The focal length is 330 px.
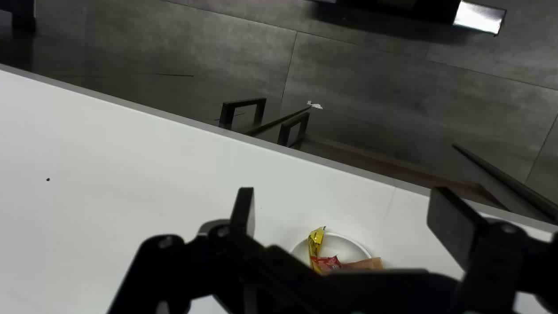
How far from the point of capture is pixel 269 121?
0.68 m

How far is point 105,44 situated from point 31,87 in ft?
3.56

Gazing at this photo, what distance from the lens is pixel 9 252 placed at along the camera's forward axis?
1.953 ft

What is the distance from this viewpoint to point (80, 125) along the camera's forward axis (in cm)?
49.7

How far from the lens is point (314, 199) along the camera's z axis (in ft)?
1.39

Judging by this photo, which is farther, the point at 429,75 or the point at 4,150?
the point at 429,75

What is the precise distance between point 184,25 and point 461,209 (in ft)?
4.60

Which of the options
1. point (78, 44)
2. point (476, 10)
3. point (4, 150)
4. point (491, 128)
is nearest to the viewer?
point (4, 150)

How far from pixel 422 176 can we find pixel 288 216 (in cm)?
28.3

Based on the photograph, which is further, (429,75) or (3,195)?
(429,75)

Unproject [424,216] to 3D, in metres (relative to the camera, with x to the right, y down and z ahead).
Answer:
(0.175, 0.072, 0.391)

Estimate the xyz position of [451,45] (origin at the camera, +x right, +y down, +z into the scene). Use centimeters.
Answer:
(58.6, -38.0, 110.5)

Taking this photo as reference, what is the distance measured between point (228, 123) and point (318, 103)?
76.0cm

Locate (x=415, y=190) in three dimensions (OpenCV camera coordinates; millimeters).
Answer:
(167, 41, 397)

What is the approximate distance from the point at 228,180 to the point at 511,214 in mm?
354

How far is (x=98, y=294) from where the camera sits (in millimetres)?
562

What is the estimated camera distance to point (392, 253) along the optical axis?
0.41 metres

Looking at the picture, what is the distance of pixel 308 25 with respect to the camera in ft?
3.94

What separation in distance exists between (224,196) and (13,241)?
0.43 m

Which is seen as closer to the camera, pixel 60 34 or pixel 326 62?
pixel 326 62

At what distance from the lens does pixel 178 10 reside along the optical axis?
4.360 ft

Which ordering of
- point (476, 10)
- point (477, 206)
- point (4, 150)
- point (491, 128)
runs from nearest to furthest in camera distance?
point (477, 206), point (4, 150), point (476, 10), point (491, 128)

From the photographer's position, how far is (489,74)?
110.0 centimetres
